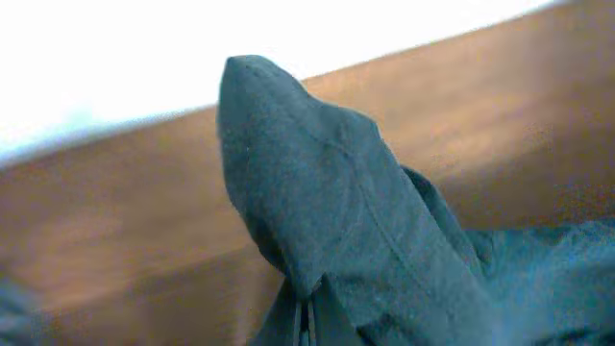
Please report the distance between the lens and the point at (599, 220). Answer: 269 mm
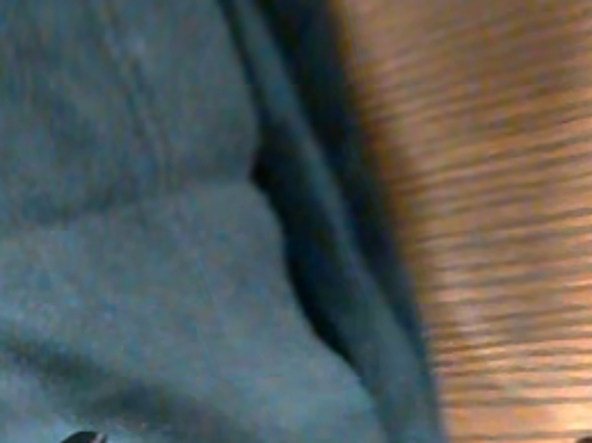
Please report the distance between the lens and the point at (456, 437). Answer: 127 mm
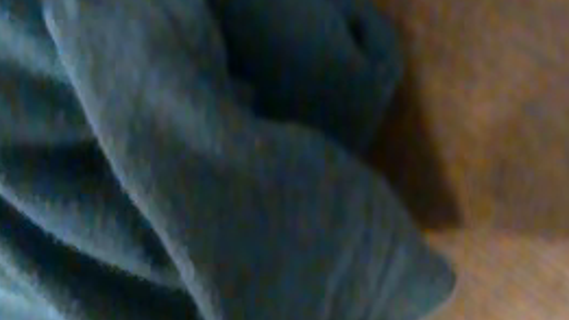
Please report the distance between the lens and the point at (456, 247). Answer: 125 mm
